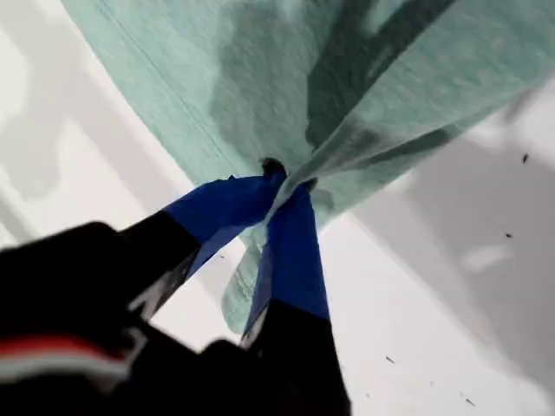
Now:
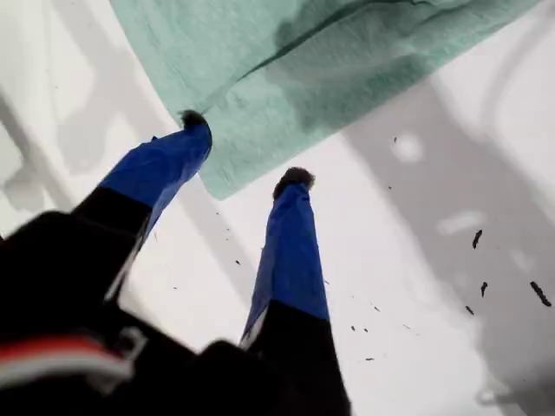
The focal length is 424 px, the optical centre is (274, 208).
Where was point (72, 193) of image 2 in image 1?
[31, 223]
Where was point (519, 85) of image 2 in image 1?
out of view
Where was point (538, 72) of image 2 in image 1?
out of view
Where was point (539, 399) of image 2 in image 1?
out of view
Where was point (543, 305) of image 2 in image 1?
out of view
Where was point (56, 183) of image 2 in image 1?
[11, 211]
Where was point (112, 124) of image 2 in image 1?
[60, 141]
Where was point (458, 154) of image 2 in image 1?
out of view
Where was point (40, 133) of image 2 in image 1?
out of view
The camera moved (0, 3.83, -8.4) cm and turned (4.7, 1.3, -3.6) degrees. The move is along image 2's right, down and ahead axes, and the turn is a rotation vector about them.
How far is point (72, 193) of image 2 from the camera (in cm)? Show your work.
In image 1: (31, 223)
Lens distortion: small
Corrected for the turn = (31, 223) rotated by (-4.7, -1.3, 3.6) degrees = (15, 242)
Parallax in x = 15 - 72 = -57 px
Pixels from centre = 15 - 274 = -259 px
Depth = (focal length * move right - pixels from centre * move ahead) / parallax = (424 * 0 - (-259) * (-8.4)) / (-57) = (0 - 2175.6) / (-57) = -2175.6 / (-57) = 38.2 cm
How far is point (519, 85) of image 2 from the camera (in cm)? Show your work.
In image 1: out of view, so can't triangulate
Depth by eye ≈ 16.9 cm
